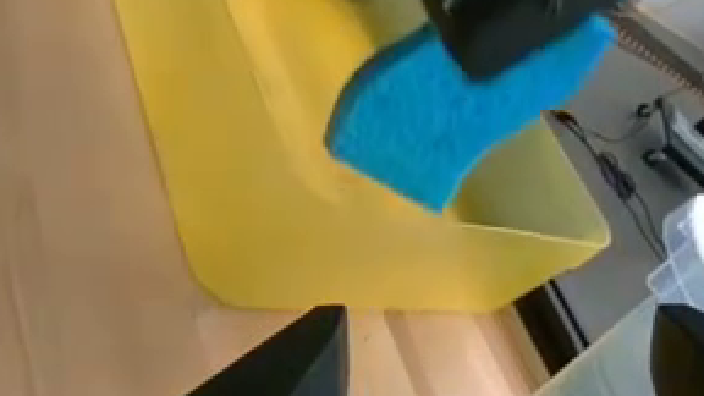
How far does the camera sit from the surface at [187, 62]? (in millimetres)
290 millimetres.
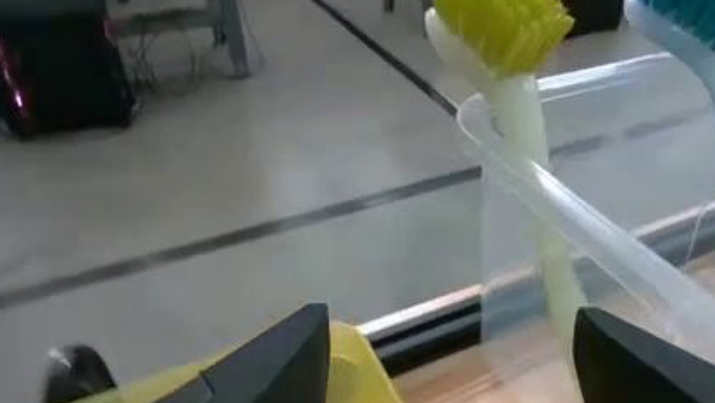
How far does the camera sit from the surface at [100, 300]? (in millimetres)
1621 millimetres.
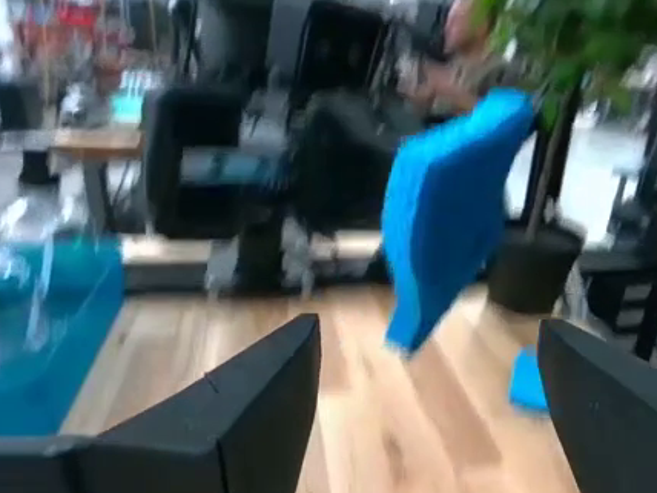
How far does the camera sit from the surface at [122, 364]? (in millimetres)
490 millimetres.
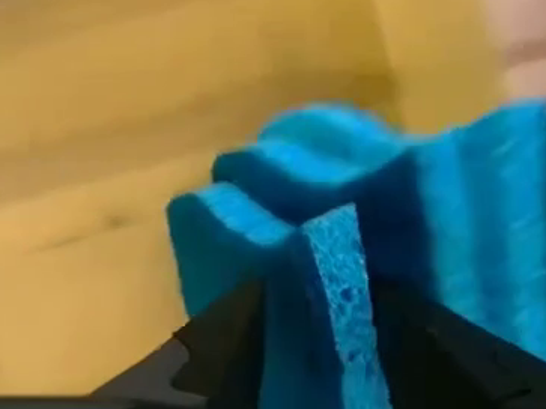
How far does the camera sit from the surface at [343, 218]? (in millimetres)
90 millimetres.
